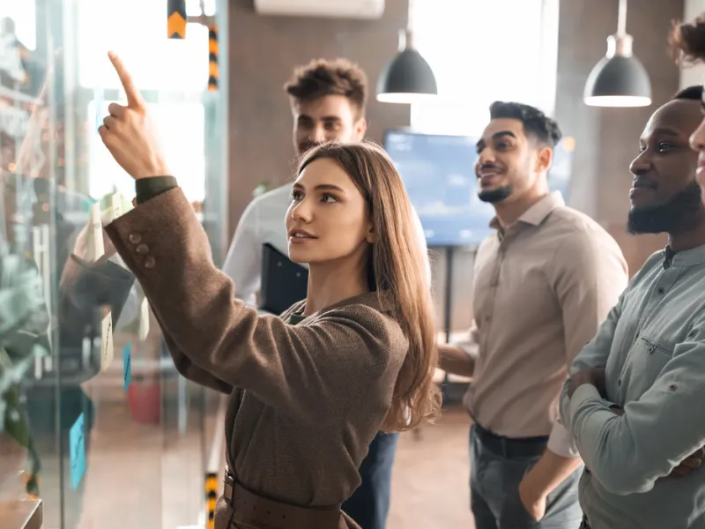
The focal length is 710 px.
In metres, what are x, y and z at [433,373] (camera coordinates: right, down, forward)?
(0.14, 0.18, 1.21)

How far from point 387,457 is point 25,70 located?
1376 millimetres

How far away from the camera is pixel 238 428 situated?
1089 millimetres

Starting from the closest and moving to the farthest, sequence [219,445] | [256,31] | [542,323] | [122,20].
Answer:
[122,20]
[542,323]
[219,445]
[256,31]

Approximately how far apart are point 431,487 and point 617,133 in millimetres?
3314

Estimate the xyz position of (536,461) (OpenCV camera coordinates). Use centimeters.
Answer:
(47, 51, 183)

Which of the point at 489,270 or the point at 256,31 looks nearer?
the point at 489,270

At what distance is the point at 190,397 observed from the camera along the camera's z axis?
2719mm

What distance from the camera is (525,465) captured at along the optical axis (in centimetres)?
183

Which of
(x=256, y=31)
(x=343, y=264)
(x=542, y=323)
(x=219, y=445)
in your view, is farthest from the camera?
(x=256, y=31)

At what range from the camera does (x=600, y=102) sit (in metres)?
4.54

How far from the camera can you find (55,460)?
95 cm

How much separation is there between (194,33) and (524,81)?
410 centimetres

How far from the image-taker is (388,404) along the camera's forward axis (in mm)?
1085

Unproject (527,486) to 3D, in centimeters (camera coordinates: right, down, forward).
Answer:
(41, 52, 167)

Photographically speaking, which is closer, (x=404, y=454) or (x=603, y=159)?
(x=404, y=454)

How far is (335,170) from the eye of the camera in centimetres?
115

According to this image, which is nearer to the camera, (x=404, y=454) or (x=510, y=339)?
(x=510, y=339)

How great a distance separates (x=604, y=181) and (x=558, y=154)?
54cm

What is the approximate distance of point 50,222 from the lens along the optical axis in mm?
921

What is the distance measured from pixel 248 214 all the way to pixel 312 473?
4.08 ft

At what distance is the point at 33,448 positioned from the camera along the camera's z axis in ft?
2.77

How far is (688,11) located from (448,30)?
6.19 ft
